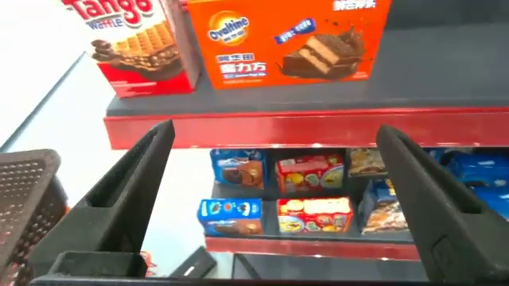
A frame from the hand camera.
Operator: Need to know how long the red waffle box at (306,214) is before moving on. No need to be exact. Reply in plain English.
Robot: That's around 15 cm.
